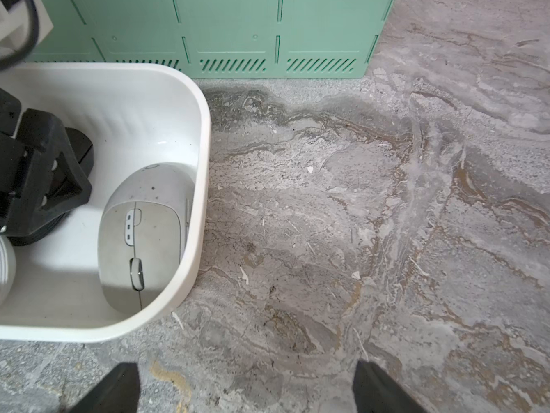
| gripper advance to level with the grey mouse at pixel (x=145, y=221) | 3.8 in |
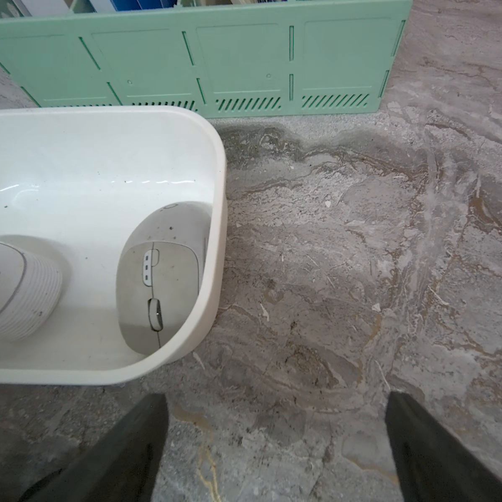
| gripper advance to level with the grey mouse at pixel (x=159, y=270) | 3.6 in |
